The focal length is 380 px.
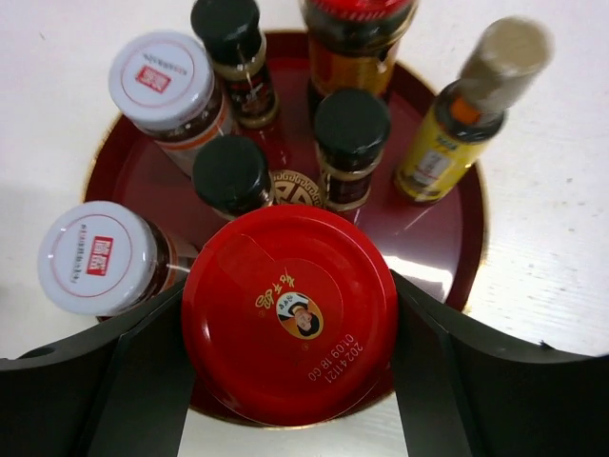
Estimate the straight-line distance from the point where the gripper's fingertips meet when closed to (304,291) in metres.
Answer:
0.041

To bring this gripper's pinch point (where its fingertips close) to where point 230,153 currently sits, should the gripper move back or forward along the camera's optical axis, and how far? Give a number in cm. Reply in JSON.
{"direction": "forward", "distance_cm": 4.5}

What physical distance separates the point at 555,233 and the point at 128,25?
1.351 ft

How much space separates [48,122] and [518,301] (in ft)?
1.366

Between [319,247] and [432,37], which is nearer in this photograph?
[319,247]

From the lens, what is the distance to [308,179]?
0.300m

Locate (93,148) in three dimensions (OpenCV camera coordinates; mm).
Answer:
(-183, -72, 320)

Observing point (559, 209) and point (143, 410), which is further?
point (559, 209)

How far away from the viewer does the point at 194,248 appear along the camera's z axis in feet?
0.951

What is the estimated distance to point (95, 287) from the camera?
0.193 meters

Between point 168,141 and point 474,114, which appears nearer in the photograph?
point 474,114

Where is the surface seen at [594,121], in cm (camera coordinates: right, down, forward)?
(23.6, -9.1, 30.3)

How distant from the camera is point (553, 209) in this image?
11.36 inches

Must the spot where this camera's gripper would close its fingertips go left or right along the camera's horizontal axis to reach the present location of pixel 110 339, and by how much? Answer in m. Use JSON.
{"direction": "left", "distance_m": 0.038}

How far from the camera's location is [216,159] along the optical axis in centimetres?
19.5

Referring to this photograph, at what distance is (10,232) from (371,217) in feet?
0.970

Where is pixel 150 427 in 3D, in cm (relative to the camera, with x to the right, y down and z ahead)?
(-3.9, 4.9, 9.4)

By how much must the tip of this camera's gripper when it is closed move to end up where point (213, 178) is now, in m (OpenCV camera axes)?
(-0.043, -0.047, 0.043)

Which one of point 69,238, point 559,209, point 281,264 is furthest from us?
point 559,209

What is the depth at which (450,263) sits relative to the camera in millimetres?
278

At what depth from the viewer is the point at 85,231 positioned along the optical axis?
0.654 ft

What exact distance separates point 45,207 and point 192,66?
193 mm

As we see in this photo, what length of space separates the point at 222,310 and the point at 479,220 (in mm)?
220

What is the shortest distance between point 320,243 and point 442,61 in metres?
0.283

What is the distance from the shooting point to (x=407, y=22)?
0.200m

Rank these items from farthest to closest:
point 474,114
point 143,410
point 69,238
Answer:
point 69,238
point 474,114
point 143,410

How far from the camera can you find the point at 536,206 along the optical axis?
290mm
